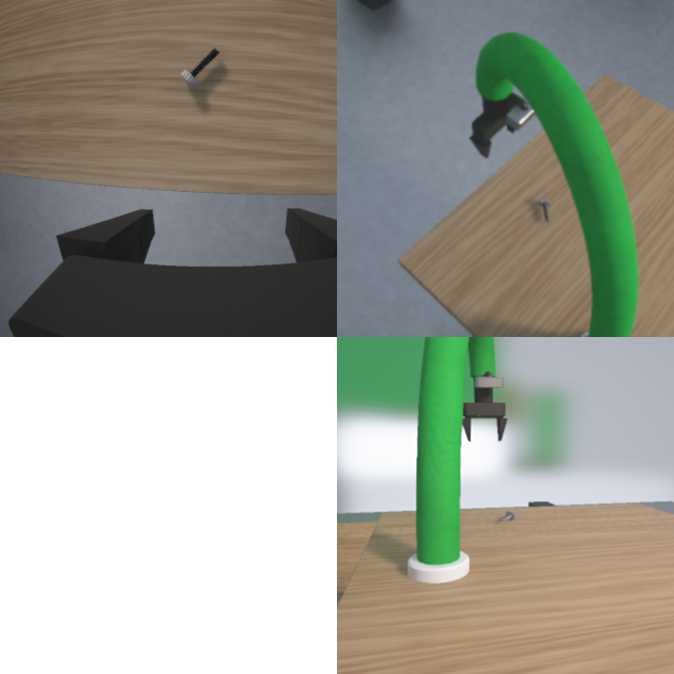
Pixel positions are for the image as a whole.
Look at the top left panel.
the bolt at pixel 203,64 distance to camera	27cm
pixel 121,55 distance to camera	31cm
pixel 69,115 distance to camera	35cm
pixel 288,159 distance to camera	29cm
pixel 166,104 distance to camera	31cm
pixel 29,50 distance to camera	34cm
